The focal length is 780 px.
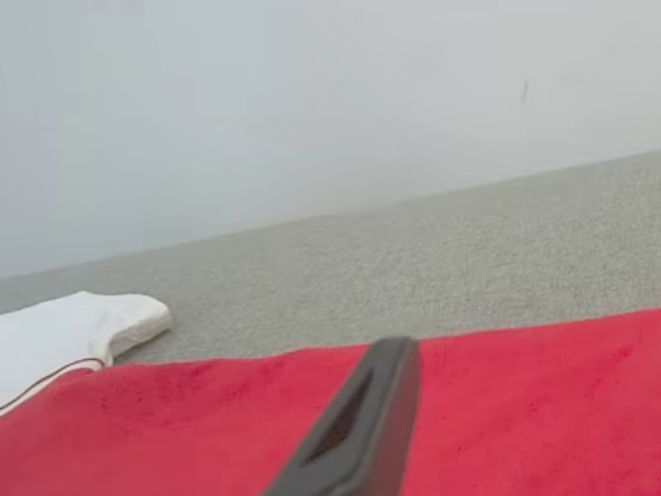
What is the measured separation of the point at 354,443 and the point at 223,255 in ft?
1.08

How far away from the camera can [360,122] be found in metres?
0.61

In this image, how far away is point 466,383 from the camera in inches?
10.09

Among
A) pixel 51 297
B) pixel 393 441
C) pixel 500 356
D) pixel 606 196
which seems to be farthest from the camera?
pixel 51 297

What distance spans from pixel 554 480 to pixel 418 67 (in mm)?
407

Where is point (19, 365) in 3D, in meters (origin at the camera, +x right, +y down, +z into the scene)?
(-0.124, 0.050, 0.380)

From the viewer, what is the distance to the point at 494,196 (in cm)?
37.3

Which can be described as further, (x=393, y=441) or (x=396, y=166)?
(x=396, y=166)

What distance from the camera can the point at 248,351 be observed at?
32.6cm

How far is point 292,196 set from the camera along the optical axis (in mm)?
662

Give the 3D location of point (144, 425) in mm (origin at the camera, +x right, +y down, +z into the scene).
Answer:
(-63, 64, 309)

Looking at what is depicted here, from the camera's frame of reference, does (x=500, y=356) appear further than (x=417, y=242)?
No

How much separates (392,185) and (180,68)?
171mm

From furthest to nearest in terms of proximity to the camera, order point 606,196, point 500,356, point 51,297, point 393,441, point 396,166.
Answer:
point 396,166 > point 51,297 > point 606,196 > point 500,356 > point 393,441

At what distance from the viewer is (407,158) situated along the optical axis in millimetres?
610

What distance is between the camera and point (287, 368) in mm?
300

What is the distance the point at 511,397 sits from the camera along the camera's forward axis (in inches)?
9.62

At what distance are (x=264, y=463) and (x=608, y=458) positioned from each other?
11.3cm

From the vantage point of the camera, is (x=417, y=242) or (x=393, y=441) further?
(x=417, y=242)

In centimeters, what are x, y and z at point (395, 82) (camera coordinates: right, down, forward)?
(4.6, -11.9, 58.1)

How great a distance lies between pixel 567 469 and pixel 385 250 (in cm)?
16.3

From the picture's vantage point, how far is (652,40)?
49.6 cm

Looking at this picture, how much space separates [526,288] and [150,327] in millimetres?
163
